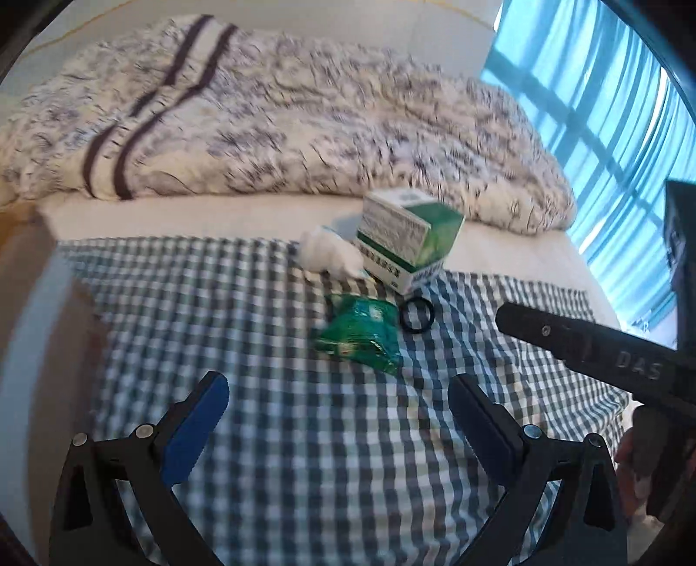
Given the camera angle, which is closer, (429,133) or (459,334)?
(459,334)

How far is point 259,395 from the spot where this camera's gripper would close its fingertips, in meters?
0.091

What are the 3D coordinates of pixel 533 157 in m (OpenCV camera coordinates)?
(0.446, -0.320, 0.425)

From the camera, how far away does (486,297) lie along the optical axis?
292 millimetres

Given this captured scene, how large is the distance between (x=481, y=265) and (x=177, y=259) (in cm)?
37.9

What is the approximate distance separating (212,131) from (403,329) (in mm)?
388

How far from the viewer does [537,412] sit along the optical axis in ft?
0.662

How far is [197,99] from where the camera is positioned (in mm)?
379

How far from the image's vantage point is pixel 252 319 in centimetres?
22.5

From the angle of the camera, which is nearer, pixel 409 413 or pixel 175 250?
pixel 409 413

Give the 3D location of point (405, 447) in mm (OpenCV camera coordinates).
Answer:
(53, 117, 182)

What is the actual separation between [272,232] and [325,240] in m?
0.093

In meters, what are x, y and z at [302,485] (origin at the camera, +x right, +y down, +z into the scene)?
(-0.024, 0.128, 0.151)

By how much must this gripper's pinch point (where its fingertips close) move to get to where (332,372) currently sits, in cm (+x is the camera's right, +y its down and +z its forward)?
(-0.4, 2.5, 8.1)

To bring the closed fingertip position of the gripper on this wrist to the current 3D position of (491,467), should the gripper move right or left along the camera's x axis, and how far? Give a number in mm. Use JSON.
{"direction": "right", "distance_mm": 49}

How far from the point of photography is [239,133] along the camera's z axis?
1.066 feet

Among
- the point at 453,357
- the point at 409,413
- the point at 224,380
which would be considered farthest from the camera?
the point at 453,357

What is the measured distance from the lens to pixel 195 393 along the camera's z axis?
0.283ft

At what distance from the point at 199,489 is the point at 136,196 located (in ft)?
1.327

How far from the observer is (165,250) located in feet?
0.822

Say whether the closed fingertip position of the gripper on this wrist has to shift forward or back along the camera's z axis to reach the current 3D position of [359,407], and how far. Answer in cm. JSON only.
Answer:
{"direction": "forward", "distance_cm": 6.6}

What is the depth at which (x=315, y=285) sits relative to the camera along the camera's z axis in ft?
0.866

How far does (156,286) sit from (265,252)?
120mm

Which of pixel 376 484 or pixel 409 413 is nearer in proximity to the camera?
pixel 376 484

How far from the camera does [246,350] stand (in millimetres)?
208

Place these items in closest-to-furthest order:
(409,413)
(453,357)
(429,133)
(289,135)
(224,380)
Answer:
(224,380), (409,413), (453,357), (289,135), (429,133)

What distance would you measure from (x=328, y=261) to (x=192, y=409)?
0.619ft
